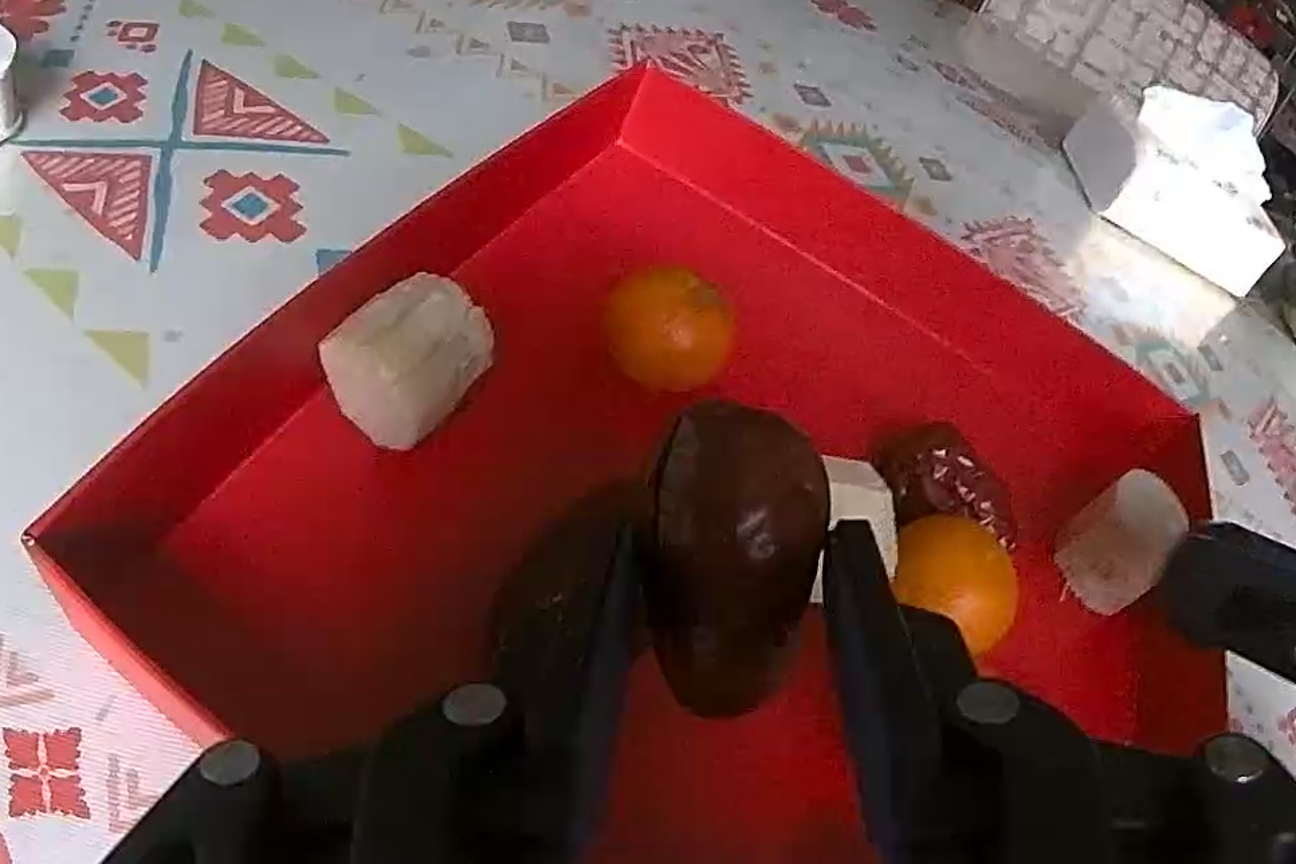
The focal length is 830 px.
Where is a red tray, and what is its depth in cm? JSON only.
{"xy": [285, 578], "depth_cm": 13.6}
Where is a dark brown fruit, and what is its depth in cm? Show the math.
Location: (739, 482)
Edges: (650, 556), (816, 562)
Span in the image = sqrt((816 - 650)^2 + (562 - 556)^2) = 166 px
Physical span ≈ 2.3 cm
Depth = focal length * physical span / span in the image = 830 * 2.3 / 166 = 11.5 cm
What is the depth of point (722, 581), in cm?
10.7
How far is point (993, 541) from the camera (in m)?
0.18
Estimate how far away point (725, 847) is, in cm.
13.5
